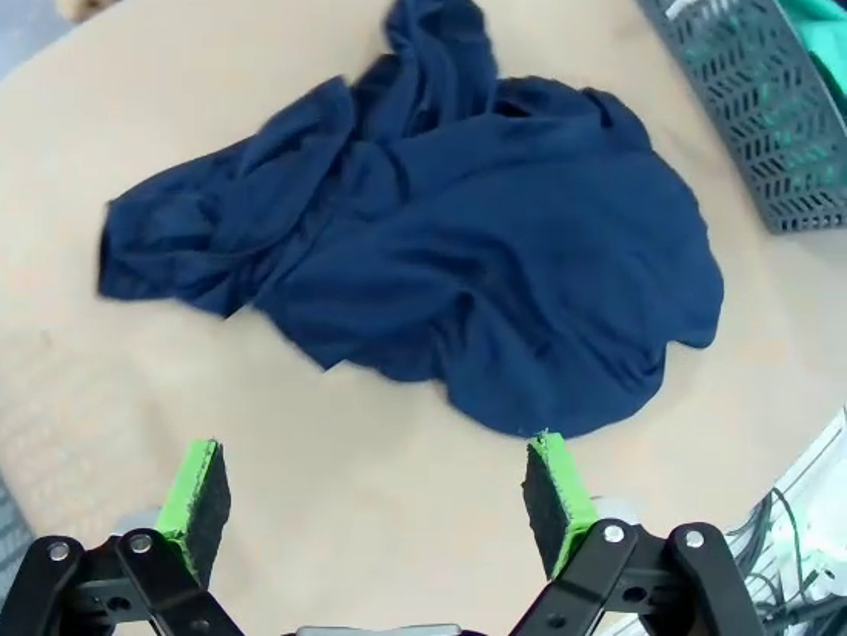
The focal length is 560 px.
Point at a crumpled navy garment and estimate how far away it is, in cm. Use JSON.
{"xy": [447, 268], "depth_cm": 27.7}
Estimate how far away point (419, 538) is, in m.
0.337
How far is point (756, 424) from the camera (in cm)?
35.6
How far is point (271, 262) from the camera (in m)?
0.300
